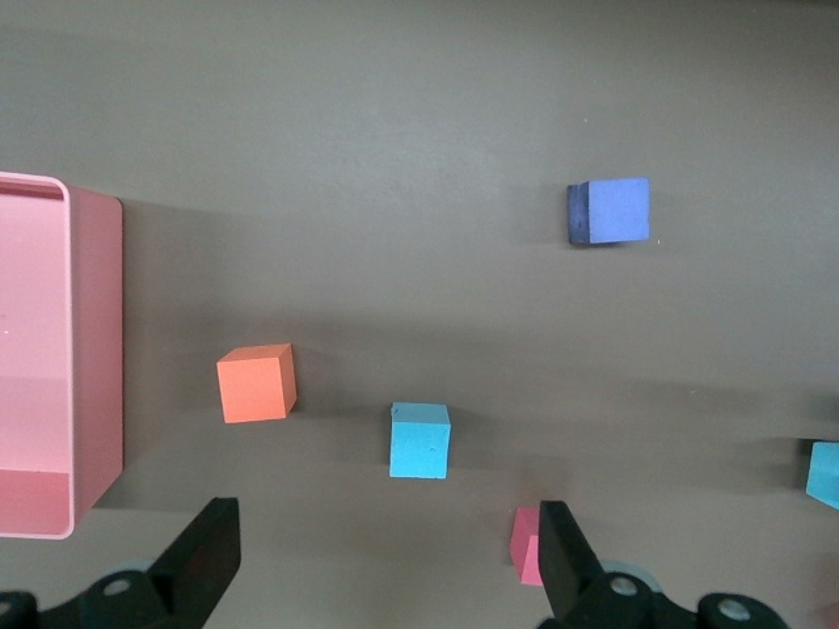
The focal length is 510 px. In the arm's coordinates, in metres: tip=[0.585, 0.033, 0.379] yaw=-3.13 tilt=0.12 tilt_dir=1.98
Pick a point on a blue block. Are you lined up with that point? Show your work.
Blue block: at (421, 426)
Spot straight below the gripper: (397, 307)
Gap right in the image ≈ 0.022 m
Gap up in the image ≈ -0.109 m
Image right, in the arm's axes = (cos(yaw), sin(yaw)) = (cos(-3.13), sin(-3.13)) = (-1.000, -0.012)
Image up, in the arm's axes = (-sin(yaw), cos(yaw)) = (0.012, -1.000)
Move = gap right · image right + gap up · image up = 0.022 · (-1.000, -0.012) + (-0.109) · (0.012, -1.000) = (-0.023, 0.109) m
New position = tip + move = (0.585, 0.033) + (-0.023, 0.109) = (0.562, 0.142) m
Distance to move = √((-0.023)² + 0.109²) = 0.111 m
Lined up (within 0.02 m)? 0.111 ≥ 0.02, so no
